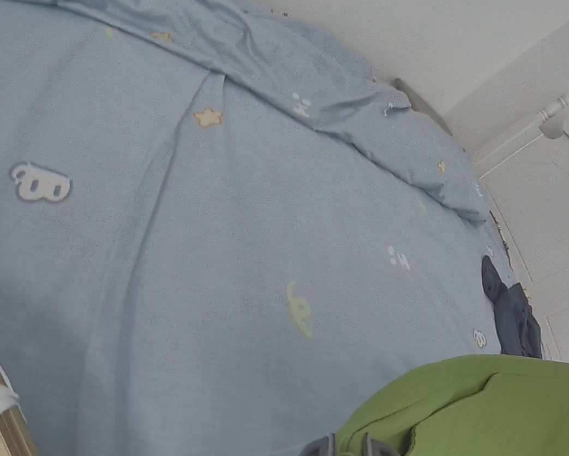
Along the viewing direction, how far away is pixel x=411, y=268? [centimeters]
About 38.4 centimeters
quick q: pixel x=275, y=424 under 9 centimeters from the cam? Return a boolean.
False
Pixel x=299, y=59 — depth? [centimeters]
About 45.7 centimeters
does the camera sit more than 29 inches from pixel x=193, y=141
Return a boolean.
False
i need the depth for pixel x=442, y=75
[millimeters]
About 1338 millimeters
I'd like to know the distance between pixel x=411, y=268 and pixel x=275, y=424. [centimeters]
About 30.1 centimeters
